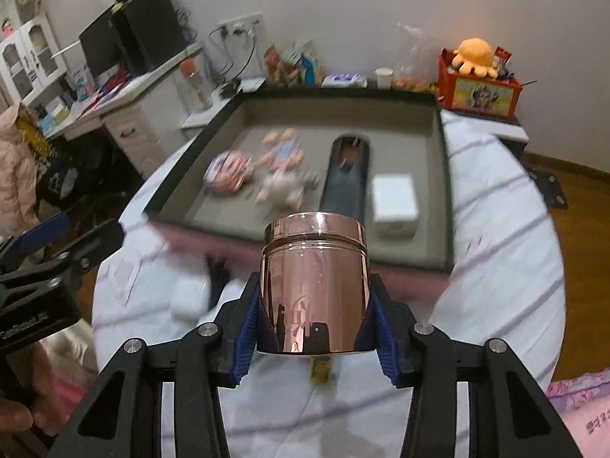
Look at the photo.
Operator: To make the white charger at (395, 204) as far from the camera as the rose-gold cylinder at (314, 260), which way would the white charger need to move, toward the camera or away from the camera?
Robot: toward the camera
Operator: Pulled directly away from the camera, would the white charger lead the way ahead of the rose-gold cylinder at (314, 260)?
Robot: yes
